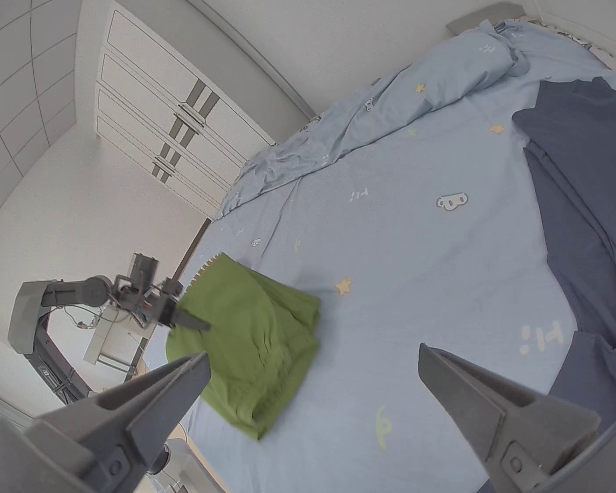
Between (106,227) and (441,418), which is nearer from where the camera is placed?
(441,418)

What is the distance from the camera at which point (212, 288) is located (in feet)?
1.29

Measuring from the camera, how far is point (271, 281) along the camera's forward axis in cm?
39.5

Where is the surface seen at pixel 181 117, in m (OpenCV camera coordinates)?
(-0.936, -0.950, 1.410)

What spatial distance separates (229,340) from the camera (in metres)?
0.37

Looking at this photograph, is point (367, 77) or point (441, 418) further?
point (367, 77)

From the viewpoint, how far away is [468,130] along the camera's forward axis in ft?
1.27

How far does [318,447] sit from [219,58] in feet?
6.16

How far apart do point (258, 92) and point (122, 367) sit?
3.81 m

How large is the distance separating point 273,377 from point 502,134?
59.4cm

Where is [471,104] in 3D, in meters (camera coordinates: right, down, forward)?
(0.396, -0.341, 0.419)

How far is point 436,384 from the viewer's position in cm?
7.2

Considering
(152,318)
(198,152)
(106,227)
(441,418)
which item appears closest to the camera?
(441,418)

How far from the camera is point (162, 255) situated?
9.813 feet

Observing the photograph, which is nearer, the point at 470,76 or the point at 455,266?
the point at 455,266

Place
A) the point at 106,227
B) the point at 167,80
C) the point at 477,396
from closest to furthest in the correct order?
1. the point at 477,396
2. the point at 167,80
3. the point at 106,227

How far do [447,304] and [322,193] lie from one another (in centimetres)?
47.6

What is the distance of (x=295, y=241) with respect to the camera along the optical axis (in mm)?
607

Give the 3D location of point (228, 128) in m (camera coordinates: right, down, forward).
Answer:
(-0.554, -0.815, 1.420)

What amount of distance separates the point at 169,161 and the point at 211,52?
43.88 inches

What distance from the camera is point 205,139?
1545mm

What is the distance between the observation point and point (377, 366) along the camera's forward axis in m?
0.28

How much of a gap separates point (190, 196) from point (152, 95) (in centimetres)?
121.1
